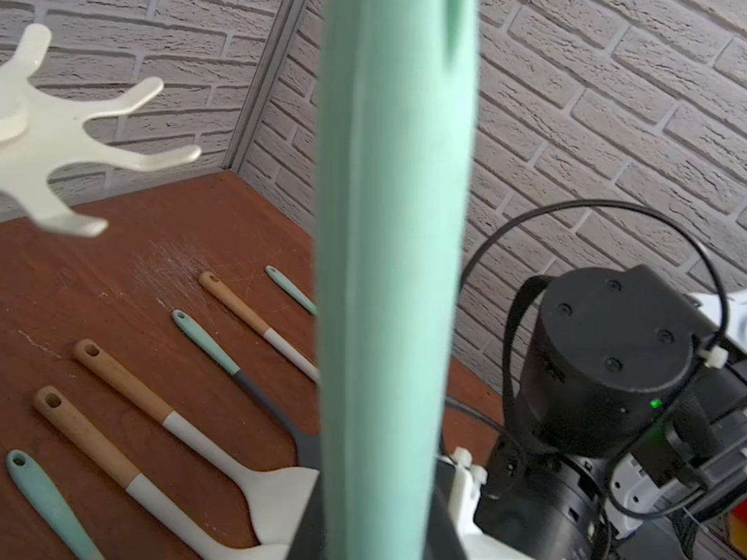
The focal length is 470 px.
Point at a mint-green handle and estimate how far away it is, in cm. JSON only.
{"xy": [184, 318], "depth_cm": 59.4}
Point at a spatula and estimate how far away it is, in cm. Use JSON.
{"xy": [276, 492], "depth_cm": 47.5}
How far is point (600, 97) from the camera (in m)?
0.689
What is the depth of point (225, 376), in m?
0.567
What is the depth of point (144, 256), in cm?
65.4
